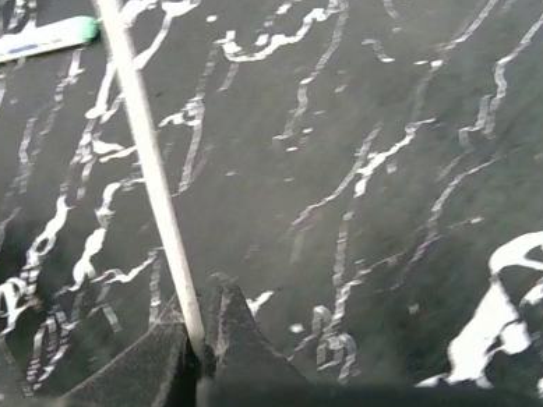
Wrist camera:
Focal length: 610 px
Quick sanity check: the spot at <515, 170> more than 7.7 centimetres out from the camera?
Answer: Yes
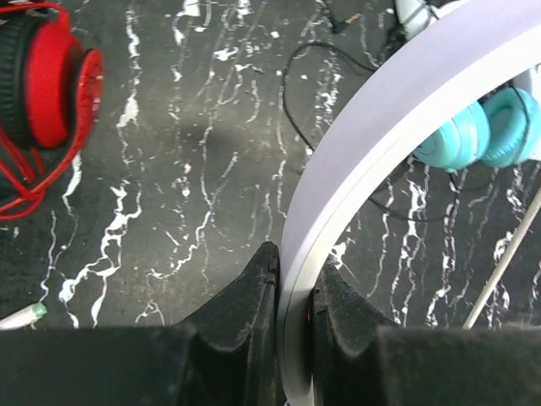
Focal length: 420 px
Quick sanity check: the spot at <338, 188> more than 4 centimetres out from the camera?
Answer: Yes
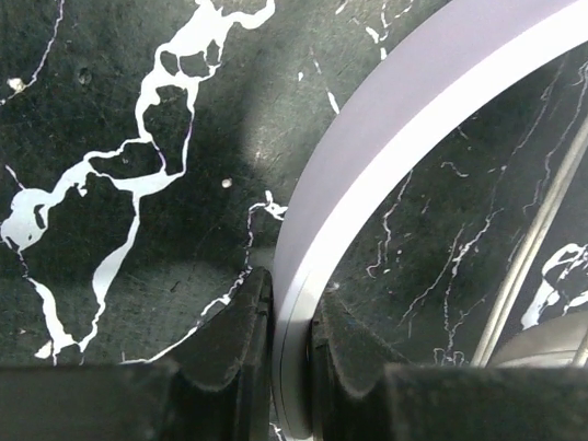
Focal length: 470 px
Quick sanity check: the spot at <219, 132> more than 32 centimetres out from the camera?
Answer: No
